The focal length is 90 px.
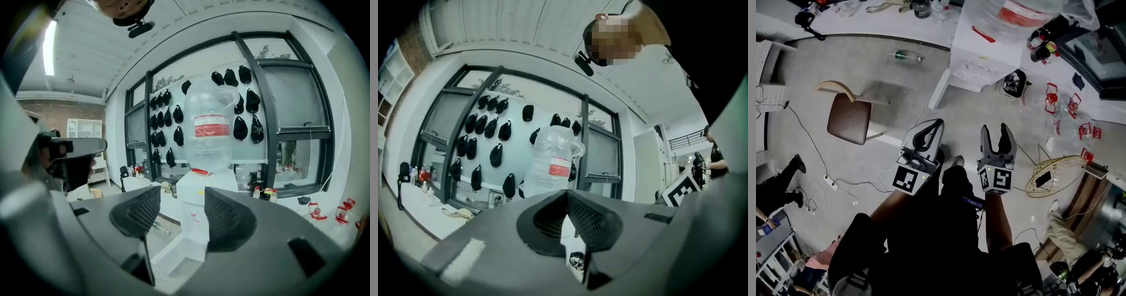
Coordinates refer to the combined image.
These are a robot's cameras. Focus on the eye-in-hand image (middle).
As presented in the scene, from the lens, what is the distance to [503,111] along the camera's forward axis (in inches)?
38.65

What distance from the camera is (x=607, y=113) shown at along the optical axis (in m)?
1.841

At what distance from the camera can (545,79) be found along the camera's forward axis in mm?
1320

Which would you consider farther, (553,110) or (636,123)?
(636,123)

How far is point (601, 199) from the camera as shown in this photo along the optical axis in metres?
0.079

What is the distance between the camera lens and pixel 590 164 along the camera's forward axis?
1.235 metres

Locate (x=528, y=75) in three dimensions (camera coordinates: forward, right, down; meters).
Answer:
(1.217, -0.633, -1.275)

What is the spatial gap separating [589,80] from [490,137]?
1.750m

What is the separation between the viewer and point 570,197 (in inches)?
3.85

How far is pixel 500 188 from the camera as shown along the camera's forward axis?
31.12 inches

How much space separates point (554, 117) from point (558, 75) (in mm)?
812

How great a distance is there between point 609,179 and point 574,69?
6.384ft

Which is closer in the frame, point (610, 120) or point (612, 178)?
point (612, 178)

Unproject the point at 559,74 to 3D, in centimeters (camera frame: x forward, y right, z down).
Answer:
(121.9, -7.8, -122.6)

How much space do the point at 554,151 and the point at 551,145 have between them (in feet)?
0.113

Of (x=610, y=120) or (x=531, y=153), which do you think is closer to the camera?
(x=531, y=153)

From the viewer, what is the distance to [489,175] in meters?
0.774
